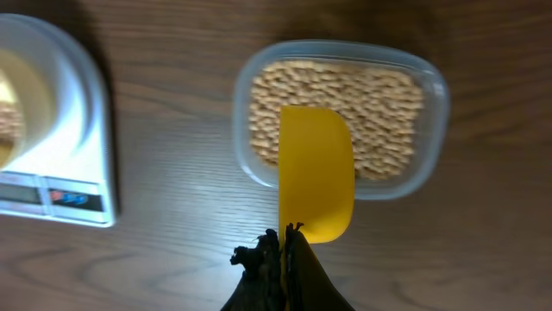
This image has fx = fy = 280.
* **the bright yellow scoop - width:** 32mm
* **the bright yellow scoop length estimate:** 57mm
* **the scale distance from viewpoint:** 307mm
